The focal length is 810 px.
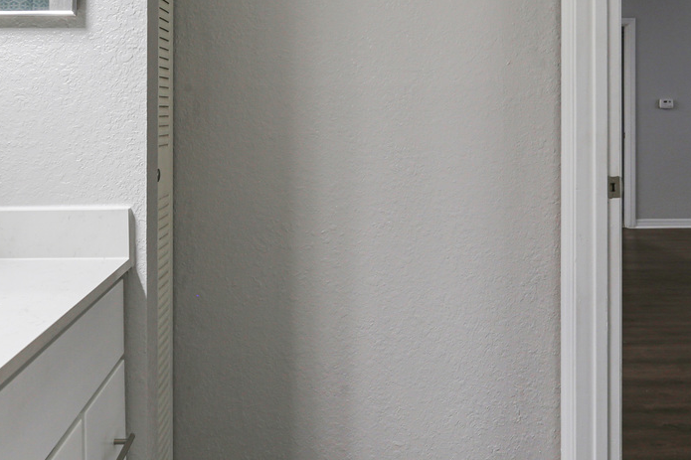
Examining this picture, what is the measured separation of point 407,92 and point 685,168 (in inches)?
282

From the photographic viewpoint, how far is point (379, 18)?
216 centimetres

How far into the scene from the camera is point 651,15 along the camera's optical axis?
8298 millimetres

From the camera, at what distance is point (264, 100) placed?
7.11 feet

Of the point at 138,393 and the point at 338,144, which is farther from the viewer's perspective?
the point at 338,144

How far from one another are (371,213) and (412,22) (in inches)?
21.0

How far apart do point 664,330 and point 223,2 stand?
3213 millimetres

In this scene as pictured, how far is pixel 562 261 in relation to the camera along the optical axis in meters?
2.24

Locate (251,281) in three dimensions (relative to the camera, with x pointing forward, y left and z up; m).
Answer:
(2.23, 0.26, -0.13)

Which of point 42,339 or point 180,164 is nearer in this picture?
point 42,339

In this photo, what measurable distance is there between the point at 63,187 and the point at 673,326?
3.72m

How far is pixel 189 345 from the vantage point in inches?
88.4

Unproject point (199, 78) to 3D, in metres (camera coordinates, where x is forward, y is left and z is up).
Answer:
(2.14, 0.40, 0.41)

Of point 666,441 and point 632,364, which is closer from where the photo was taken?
point 666,441

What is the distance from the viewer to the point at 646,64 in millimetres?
8365

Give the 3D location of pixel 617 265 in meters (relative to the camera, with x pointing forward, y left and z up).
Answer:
(2.18, -0.71, -0.08)

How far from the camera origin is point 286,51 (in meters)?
2.15

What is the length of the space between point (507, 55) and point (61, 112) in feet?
3.96

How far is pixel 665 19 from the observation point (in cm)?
830

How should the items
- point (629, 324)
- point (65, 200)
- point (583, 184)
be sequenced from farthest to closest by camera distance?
1. point (629, 324)
2. point (583, 184)
3. point (65, 200)

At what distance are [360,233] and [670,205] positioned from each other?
23.6 feet

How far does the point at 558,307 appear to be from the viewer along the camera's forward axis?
2.29 metres

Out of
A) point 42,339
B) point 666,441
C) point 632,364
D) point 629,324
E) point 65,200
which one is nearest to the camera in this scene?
point 42,339
